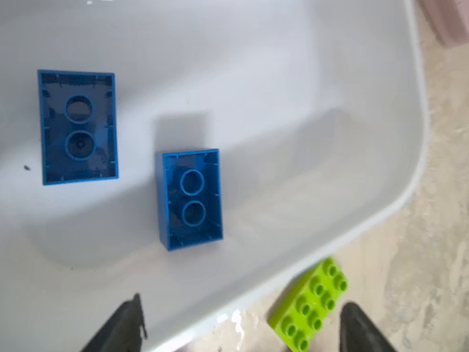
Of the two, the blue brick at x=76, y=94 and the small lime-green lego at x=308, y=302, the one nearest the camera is the blue brick.
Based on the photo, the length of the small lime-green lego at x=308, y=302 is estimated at 2.5 inches.
